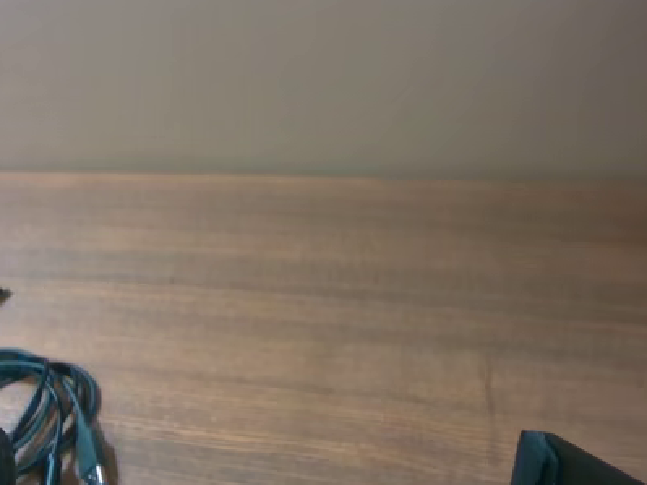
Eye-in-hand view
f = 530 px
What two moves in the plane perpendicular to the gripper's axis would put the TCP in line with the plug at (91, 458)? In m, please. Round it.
Left: 0.10 m, down: 0.14 m.
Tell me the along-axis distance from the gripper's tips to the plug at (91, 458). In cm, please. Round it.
14 cm.
